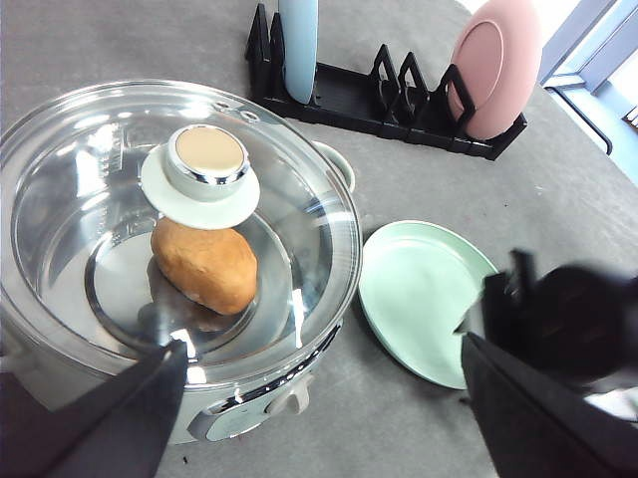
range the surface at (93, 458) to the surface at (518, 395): 8.2 centimetres.
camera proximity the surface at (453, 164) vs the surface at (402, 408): The surface at (402, 408).
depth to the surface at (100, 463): 8.3 centimetres.
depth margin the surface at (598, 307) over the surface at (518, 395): 17.0 centimetres.
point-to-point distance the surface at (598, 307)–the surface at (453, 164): 46.7 centimetres.
